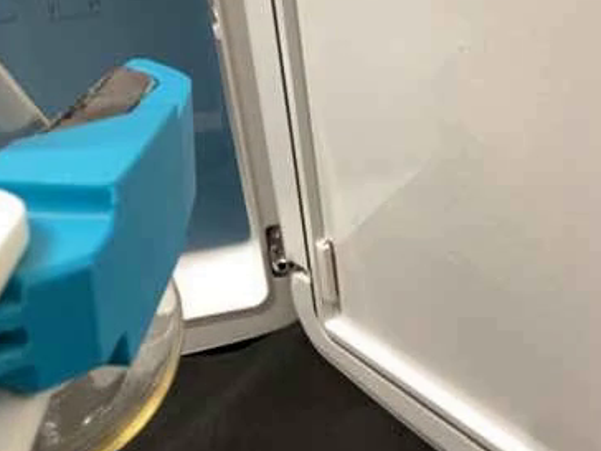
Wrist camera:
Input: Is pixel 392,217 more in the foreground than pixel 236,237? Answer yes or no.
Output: yes
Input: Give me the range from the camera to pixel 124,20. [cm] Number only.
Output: 54.4
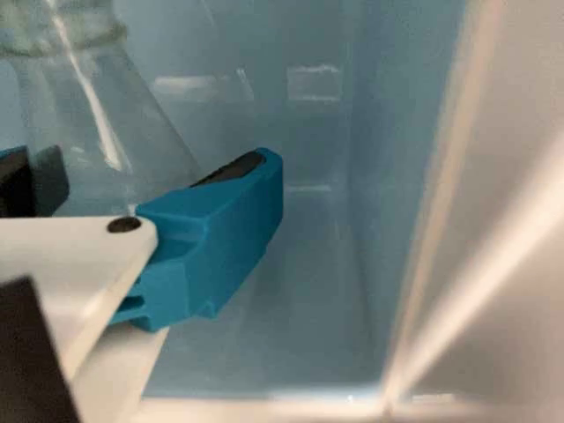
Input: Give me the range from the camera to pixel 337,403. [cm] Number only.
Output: 13.7
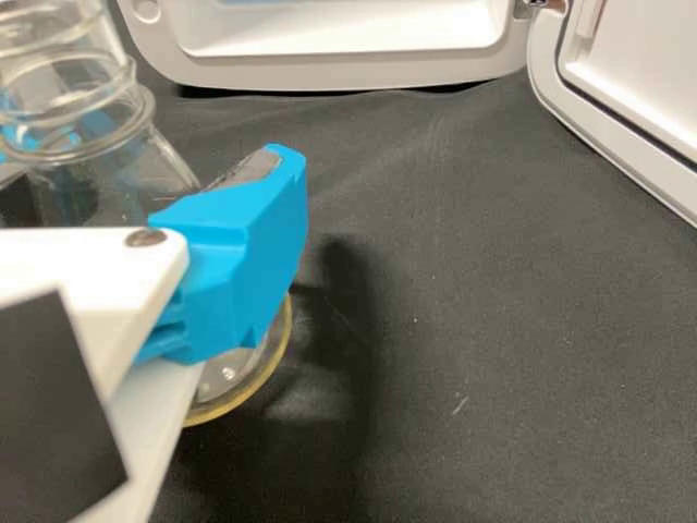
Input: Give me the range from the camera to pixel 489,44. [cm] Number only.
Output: 30.1
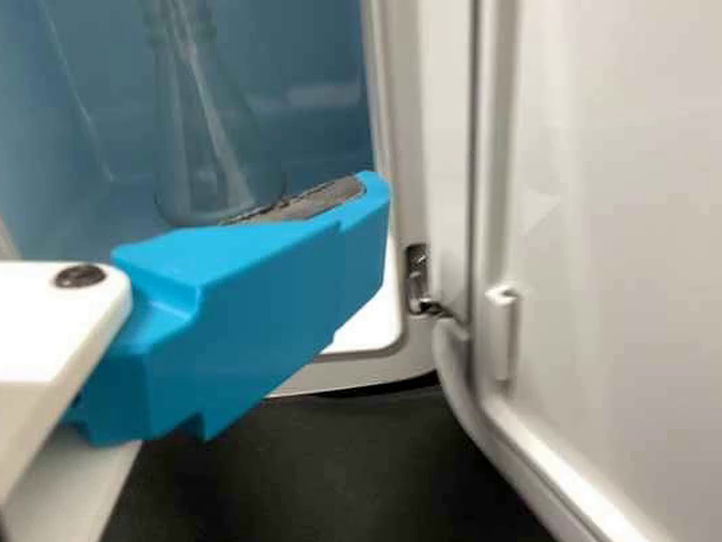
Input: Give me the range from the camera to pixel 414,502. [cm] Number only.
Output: 20.8
